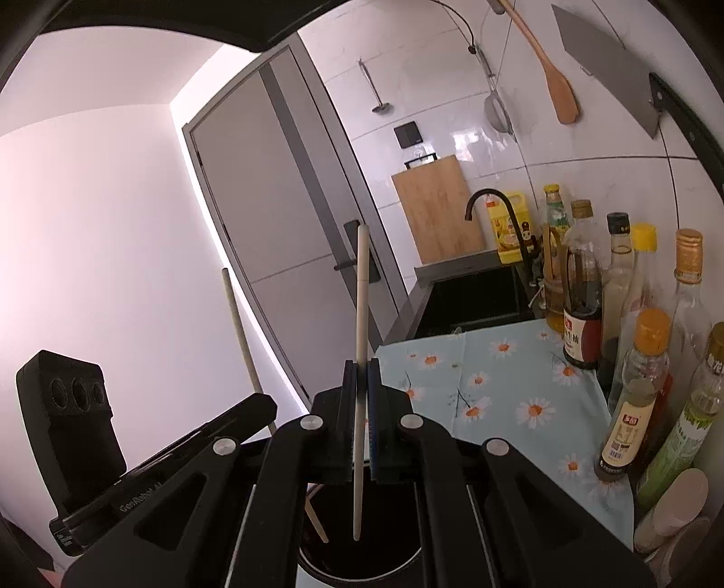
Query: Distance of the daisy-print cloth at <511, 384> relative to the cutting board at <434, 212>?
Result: 28.3 inches
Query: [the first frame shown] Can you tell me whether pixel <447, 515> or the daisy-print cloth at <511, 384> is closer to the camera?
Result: pixel <447, 515>
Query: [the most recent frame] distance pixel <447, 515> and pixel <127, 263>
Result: approx 58.0 inches
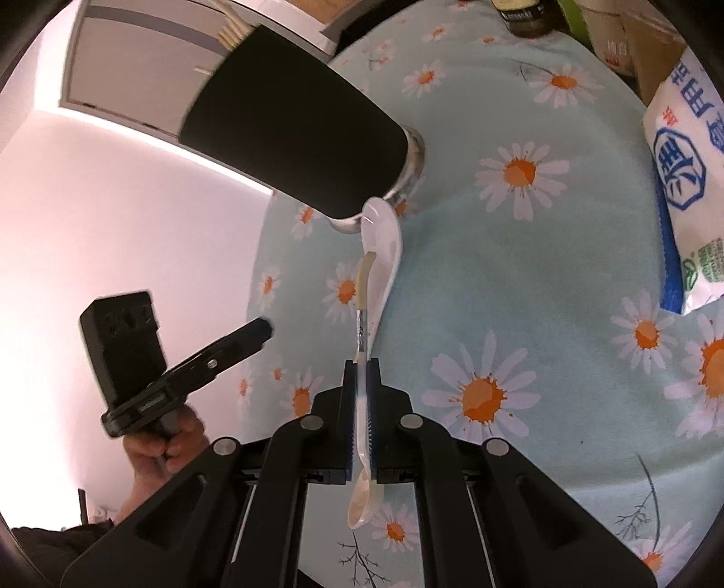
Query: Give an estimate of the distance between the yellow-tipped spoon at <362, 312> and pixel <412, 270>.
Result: It comes to 2.3 inches.
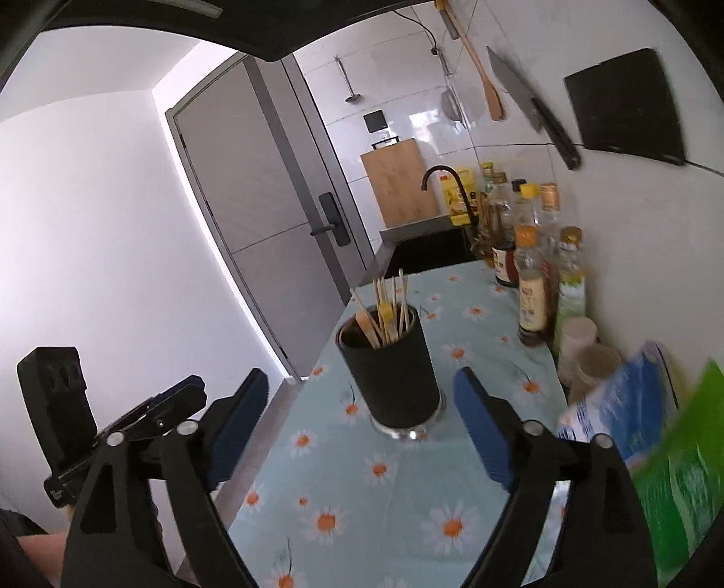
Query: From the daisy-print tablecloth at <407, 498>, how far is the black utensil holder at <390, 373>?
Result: Around 6.3 inches, point to point.
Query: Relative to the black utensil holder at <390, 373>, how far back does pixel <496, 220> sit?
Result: by 8.9 inches
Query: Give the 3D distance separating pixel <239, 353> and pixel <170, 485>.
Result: I'd say 70.7 inches.
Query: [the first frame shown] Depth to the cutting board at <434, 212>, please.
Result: About 37.2 inches from the camera.
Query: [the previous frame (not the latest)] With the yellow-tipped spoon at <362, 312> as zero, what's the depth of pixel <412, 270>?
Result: 1.7 inches farther.
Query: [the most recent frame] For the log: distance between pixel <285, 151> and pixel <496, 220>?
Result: Around 42.9 inches, point to point.
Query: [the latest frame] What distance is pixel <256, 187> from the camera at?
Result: Estimated at 52.3 inches.
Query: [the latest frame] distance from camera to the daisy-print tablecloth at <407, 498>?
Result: Maybe 10.6 inches.
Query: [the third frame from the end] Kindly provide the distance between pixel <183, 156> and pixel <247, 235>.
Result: I'd say 28.1 inches.
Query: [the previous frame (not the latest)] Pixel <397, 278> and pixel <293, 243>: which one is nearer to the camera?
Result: Pixel <397, 278>.
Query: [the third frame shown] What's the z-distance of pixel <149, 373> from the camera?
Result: Around 41.8 inches.
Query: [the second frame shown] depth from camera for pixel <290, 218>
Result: Estimated at 12.5 inches.
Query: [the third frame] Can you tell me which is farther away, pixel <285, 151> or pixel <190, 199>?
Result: Looks like pixel <190, 199>.
